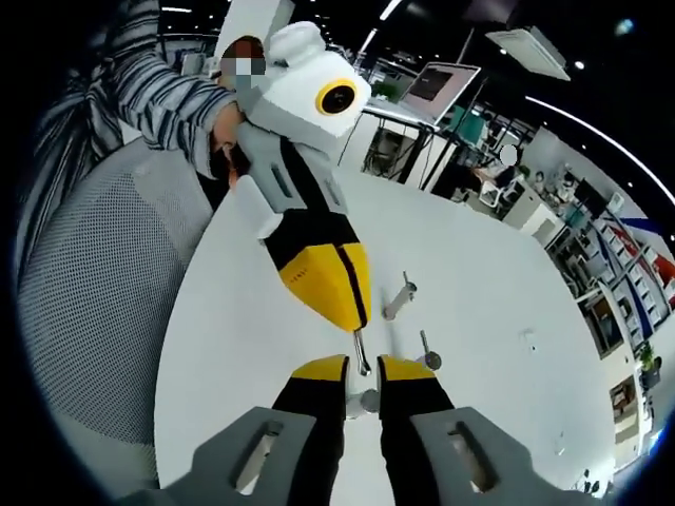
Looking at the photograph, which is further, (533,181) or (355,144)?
(533,181)

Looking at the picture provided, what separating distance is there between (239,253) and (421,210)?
406mm

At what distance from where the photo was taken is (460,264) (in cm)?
40.9

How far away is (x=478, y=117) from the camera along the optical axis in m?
1.223

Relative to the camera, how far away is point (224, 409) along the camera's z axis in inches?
5.70

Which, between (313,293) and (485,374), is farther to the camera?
(485,374)

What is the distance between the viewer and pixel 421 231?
44.0cm

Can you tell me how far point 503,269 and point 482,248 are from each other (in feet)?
0.254

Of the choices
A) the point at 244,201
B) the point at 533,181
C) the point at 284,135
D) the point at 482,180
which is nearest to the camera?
the point at 244,201

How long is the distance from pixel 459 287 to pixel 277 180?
1.148 feet

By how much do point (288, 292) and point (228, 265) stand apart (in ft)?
0.283

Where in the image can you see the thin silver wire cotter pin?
[361, 353]

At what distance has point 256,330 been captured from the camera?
211mm

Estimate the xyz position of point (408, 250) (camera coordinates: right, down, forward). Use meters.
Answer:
(0.101, -0.015, 0.383)

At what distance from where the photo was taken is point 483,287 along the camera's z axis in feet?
1.252

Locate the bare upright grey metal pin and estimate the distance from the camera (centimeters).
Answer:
(368, 401), 13.7 centimeters

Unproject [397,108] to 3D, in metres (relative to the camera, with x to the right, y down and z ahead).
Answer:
(0.148, -0.484, 0.590)

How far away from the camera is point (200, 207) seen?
279 millimetres

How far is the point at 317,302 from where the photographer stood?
0.329ft
